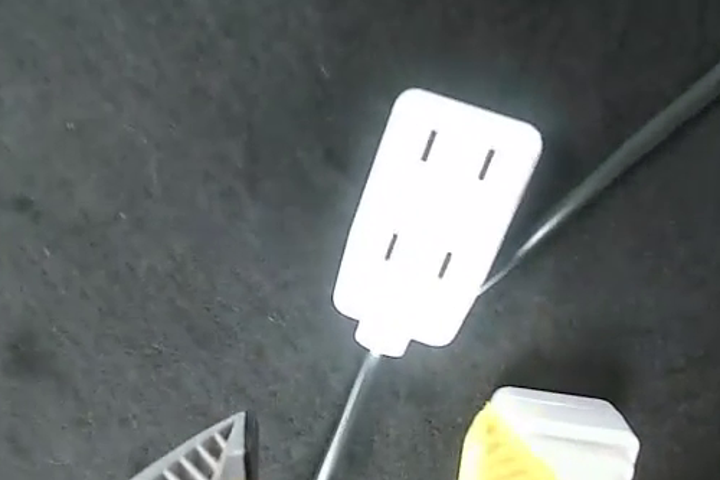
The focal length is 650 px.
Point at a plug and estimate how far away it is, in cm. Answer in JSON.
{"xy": [452, 167], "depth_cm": 13.5}
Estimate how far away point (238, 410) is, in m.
0.18
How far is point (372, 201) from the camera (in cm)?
14.0
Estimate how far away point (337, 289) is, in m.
0.15
